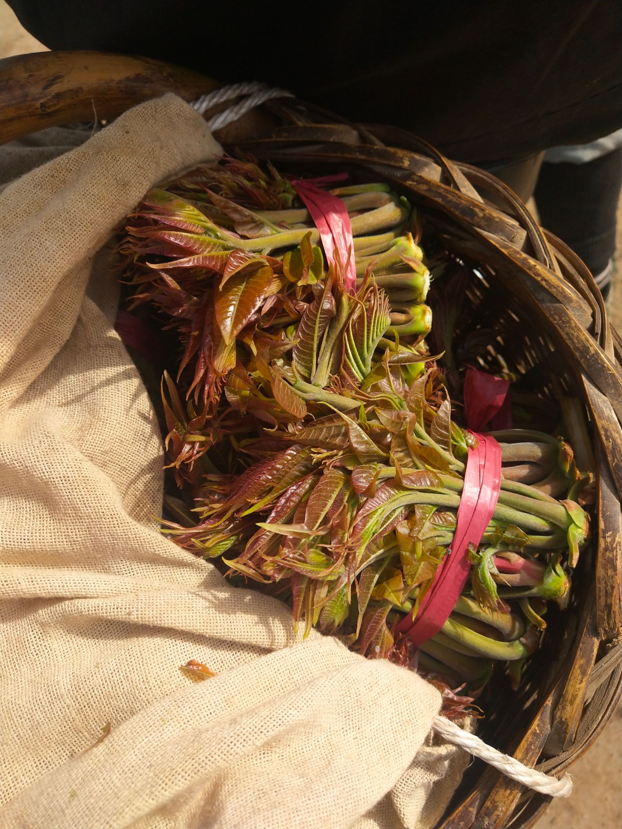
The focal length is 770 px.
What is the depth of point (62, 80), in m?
0.38
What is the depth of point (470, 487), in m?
0.37
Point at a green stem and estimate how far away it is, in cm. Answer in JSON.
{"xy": [483, 642], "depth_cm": 39.4}
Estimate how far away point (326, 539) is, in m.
0.35
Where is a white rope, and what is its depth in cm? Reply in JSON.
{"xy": [503, 760], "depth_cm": 36.0}
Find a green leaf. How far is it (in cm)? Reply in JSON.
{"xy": [312, 333], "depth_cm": 36.2}
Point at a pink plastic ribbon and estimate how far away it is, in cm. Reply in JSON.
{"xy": [464, 535], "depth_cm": 37.1}
